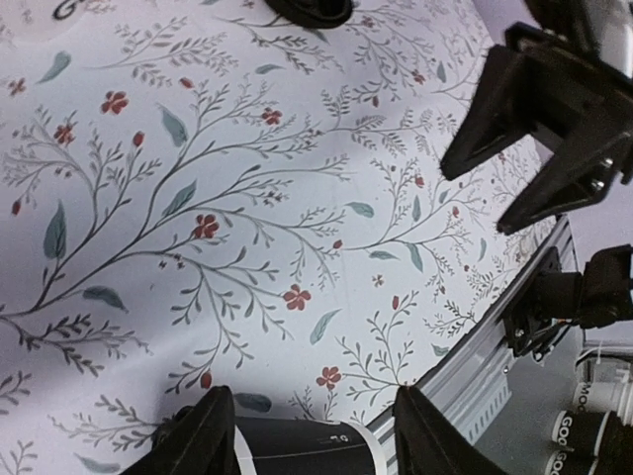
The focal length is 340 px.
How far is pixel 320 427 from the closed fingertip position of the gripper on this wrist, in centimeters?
9.4

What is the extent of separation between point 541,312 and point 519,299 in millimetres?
53

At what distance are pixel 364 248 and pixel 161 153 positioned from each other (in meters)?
0.15

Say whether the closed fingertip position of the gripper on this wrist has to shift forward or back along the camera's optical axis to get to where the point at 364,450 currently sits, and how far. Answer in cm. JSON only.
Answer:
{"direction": "forward", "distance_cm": 6.9}

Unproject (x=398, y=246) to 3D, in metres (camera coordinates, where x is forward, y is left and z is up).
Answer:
(0.265, -0.068, -0.011)

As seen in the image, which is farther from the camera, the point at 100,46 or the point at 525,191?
the point at 100,46

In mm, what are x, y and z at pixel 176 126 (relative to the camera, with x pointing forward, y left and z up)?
(187, 83, 65)

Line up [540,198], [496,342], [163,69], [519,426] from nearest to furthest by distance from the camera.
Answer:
[540,198] → [163,69] → [496,342] → [519,426]

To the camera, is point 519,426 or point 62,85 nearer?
point 62,85

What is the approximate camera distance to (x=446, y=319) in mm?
287

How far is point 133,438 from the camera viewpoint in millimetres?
152

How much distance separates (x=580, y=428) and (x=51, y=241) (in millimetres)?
728

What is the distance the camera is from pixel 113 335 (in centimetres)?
15.7

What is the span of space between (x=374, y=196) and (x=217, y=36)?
0.17 meters

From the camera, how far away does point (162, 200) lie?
0.590 feet

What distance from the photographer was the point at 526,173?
0.41 m

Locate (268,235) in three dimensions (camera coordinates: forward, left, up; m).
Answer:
(0.211, 0.028, -0.001)

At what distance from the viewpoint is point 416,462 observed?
76mm

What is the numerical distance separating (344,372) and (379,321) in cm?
4.8

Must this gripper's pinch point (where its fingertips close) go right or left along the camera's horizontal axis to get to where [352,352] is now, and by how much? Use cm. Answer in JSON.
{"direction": "right", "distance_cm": 2.8}

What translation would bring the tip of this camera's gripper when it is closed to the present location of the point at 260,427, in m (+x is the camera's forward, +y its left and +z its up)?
(0.056, 0.027, -0.046)

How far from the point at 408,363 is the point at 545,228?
34.7 cm

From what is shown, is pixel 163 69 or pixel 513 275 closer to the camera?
pixel 163 69

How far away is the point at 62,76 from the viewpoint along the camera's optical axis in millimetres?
151

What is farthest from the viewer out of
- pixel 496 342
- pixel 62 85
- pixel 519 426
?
pixel 519 426

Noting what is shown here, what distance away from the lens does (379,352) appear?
0.803 feet

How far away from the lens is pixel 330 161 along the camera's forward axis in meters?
0.24
